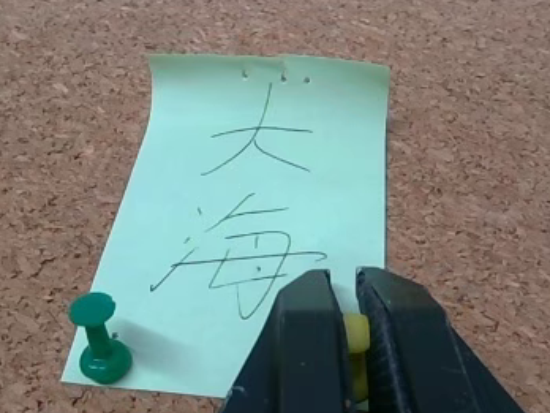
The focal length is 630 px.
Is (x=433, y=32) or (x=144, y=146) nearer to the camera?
(x=144, y=146)

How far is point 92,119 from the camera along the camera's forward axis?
13.3 centimetres

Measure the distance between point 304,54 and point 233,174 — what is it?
0.042 metres

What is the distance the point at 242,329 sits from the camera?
0.099 metres

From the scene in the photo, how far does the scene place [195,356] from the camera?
0.314ft

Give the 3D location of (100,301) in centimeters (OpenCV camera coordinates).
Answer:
(-2.5, 1.4, 8.9)

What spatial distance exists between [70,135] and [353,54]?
0.067 metres

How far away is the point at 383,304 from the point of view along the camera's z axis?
0.082m

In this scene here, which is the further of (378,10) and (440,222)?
(378,10)

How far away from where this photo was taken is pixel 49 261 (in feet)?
0.356

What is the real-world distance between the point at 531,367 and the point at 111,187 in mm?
81

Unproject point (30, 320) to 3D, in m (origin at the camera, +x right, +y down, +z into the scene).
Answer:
(-0.040, 0.019, 0.101)

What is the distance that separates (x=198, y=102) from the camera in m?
0.135

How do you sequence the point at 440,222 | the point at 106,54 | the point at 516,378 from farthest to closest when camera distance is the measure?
1. the point at 106,54
2. the point at 440,222
3. the point at 516,378

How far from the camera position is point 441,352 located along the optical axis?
0.071 m

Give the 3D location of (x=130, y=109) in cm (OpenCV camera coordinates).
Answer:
(-3.1, -2.1, 13.4)

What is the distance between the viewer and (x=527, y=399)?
90 mm

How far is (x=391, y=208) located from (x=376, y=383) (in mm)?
45

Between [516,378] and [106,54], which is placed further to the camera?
[106,54]

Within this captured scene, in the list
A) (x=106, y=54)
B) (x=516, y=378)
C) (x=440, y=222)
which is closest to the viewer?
(x=516, y=378)

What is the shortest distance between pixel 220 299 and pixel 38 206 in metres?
0.041

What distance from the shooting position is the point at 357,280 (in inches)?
3.90
